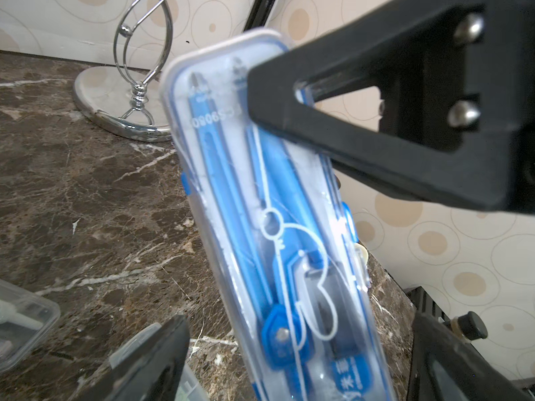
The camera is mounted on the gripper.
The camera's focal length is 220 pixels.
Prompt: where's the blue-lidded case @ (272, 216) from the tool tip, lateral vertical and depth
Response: 0.9 centimeters left; 4.9 centimeters up; 0.3 centimeters forward

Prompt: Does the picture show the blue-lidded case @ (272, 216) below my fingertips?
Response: no

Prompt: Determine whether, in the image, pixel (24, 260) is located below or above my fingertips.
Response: above

